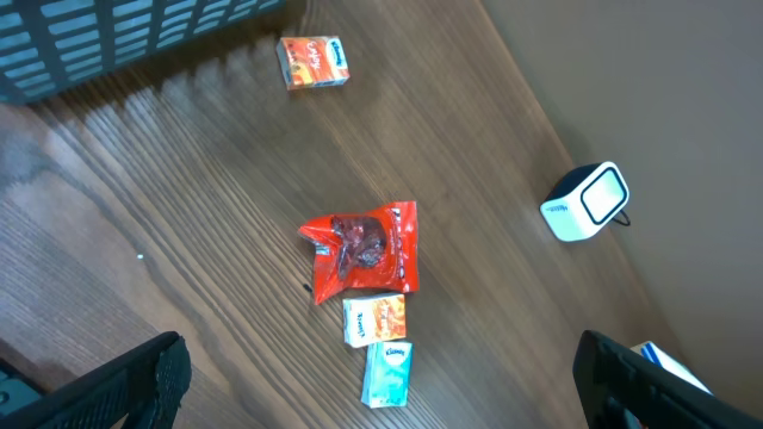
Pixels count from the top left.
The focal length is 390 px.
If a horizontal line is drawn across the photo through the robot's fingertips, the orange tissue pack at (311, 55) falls above it.
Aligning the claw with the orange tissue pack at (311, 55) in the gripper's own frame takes 8 cm left and 4 cm up.
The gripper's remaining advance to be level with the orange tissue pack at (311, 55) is 40 cm.
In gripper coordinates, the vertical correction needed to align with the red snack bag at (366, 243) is 14 cm down.
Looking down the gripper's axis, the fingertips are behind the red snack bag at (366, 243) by 30 cm.
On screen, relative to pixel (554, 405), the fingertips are higher.
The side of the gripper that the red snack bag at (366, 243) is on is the left.
